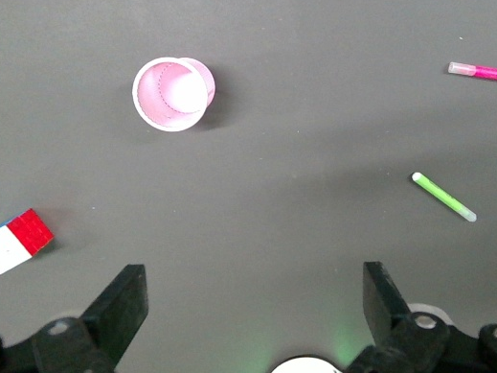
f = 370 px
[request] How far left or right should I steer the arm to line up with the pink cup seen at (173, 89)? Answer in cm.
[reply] 14.4 left
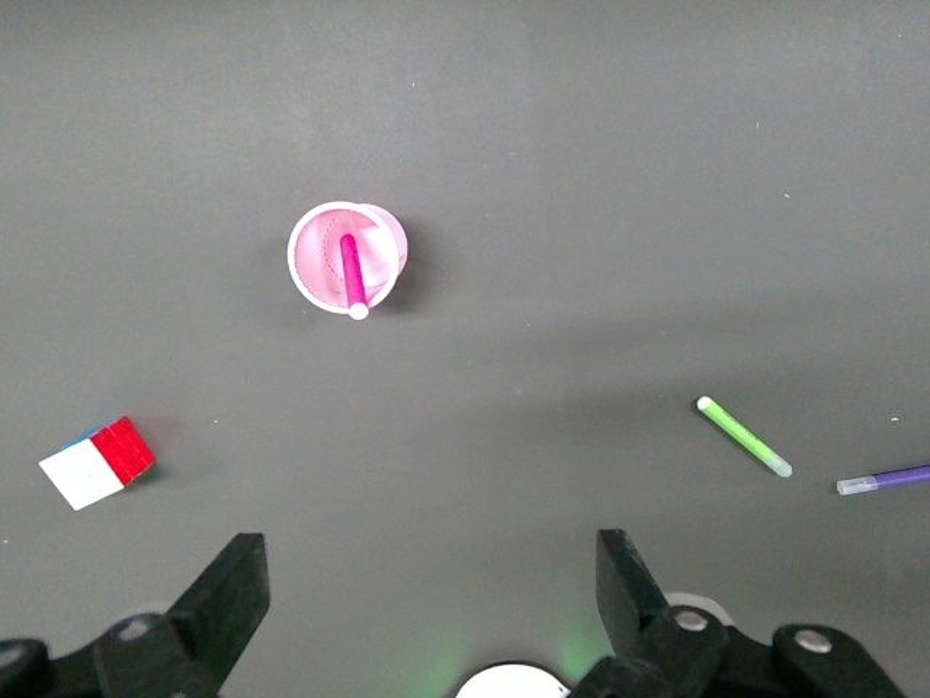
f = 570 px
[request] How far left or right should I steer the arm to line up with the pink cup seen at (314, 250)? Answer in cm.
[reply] 12.9 left
